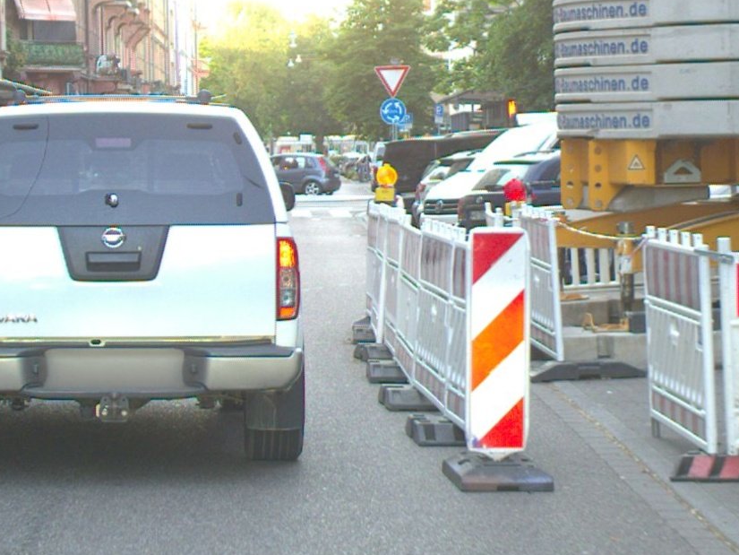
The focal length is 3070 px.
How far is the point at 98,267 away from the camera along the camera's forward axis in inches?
543

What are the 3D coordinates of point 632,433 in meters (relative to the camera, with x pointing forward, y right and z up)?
(17.11, 1.46, -0.86)

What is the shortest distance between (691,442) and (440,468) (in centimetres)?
195

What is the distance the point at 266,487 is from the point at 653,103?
30.2 feet

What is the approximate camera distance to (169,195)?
1527cm

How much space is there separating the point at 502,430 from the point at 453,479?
0.47 meters

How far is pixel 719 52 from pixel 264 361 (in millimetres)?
9181

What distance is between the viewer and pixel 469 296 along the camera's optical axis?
1674cm

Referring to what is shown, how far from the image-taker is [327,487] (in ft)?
46.3

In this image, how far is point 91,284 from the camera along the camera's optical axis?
13.7 meters

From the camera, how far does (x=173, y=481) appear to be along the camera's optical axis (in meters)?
14.4

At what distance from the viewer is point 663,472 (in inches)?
593

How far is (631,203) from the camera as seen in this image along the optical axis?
23.3 m

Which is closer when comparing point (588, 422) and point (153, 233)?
point (153, 233)

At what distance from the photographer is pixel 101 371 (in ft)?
45.3

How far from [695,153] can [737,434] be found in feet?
21.9

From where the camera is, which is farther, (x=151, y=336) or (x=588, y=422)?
(x=588, y=422)

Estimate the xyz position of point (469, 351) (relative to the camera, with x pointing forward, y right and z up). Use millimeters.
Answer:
(17095, 557, -405)

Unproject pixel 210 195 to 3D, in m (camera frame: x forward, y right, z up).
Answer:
(15.37, -0.80, 0.41)

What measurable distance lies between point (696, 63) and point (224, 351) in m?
9.29
